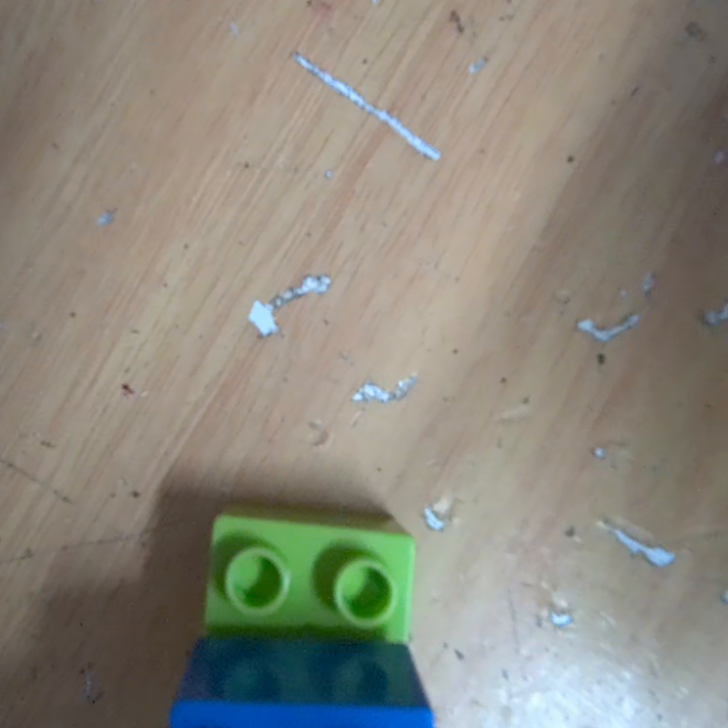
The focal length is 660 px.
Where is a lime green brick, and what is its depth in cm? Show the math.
Position in the image: (305, 573)
Edge pixels: (211, 571), (412, 580)
Size in pixels = √((412 - 211)² + (580 - 571)²) = 201 px
True size ≈ 2.9 cm
Depth = focal length · true size / size in pixels = 660 · 2.9 / 201 = 9.5 cm
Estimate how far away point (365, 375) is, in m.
0.118
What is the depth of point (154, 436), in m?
0.117
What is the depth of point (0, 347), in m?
0.117
